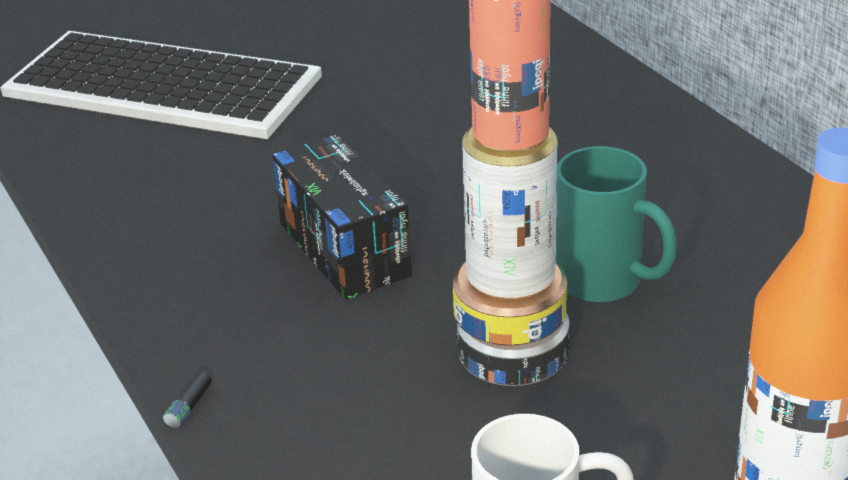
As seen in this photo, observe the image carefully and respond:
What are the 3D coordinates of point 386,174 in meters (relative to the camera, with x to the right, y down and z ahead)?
(-0.035, -0.060, 1.321)

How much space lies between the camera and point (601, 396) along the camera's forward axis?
1059mm

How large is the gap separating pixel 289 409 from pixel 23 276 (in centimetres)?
148.3

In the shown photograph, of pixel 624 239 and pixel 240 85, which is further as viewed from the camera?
pixel 240 85

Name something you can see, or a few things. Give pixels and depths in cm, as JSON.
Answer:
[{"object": "can", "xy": [510, 218], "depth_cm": 99.8}, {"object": "mug", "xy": [606, 224], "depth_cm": 110.8}]

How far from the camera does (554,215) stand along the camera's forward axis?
1.02 metres

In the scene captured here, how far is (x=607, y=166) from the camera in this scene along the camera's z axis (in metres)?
1.16

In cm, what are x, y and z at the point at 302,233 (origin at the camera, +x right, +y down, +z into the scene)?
(-10.3, -0.5, 121.2)

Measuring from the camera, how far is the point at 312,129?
4.569 feet

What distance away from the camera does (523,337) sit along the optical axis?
3.434ft

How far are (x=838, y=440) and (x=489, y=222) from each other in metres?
0.29

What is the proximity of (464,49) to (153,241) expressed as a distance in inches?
17.19

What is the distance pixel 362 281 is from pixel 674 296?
25.2 cm

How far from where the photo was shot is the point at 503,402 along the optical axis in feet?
3.47

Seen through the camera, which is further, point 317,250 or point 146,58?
point 146,58

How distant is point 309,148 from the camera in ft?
4.01

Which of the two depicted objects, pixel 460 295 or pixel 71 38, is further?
pixel 71 38

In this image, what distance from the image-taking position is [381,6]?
1.61m
